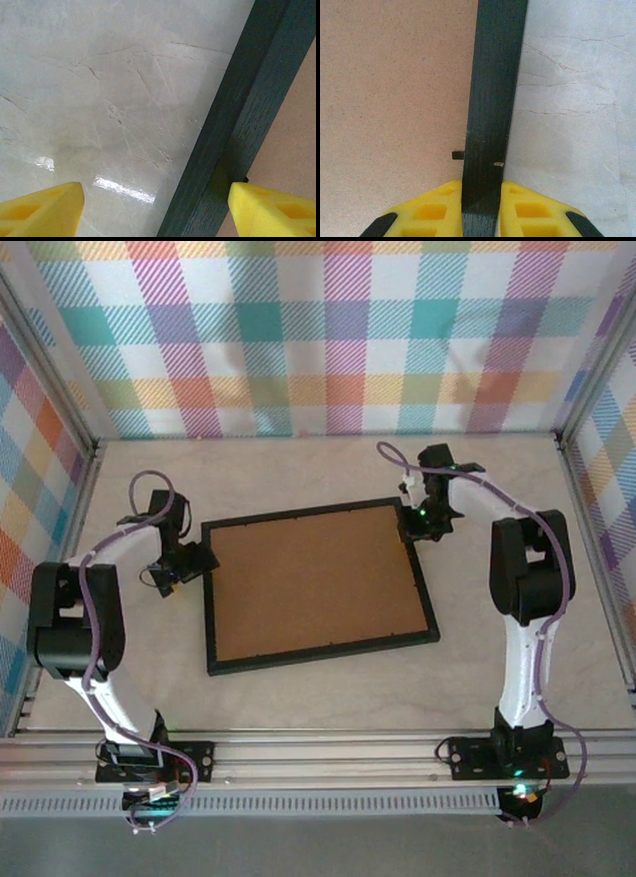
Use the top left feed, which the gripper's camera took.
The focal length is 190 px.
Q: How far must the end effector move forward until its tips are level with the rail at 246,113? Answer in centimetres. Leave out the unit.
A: 0.7
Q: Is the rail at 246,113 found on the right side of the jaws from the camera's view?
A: Yes.
